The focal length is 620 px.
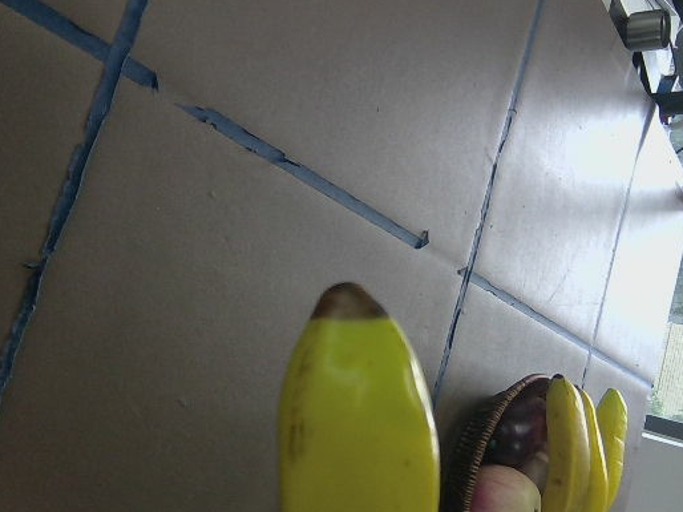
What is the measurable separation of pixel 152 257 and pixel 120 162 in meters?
0.054

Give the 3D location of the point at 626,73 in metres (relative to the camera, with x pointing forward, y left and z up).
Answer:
(0.877, -0.399, 0.255)

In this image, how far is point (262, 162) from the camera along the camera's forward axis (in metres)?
0.393

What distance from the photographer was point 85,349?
12.46 inches

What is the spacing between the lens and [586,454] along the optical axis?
2.042 ft

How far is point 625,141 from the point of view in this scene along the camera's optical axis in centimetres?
90.6

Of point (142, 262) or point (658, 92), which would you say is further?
point (658, 92)

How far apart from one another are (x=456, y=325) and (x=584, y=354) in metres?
0.373

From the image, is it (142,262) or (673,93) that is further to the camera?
(673,93)

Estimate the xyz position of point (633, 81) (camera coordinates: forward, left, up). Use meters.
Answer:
(0.906, -0.422, 0.252)

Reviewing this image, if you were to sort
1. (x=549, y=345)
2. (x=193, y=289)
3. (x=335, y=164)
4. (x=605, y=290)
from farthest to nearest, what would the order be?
(x=605, y=290) > (x=549, y=345) > (x=335, y=164) > (x=193, y=289)

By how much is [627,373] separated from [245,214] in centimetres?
89.9

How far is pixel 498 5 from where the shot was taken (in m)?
0.593

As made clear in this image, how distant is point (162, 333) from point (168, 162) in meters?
0.096

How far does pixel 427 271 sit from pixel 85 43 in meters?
0.340

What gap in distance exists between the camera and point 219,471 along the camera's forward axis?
1.290 feet

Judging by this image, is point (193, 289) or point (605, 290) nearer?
point (193, 289)

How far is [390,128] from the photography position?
0.488m

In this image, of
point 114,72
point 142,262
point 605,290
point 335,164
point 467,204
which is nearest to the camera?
point 114,72

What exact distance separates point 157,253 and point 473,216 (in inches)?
13.71

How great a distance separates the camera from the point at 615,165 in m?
0.889

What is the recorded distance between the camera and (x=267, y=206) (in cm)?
40.0

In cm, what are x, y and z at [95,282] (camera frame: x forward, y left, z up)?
(31.7, 12.7, -1.4)
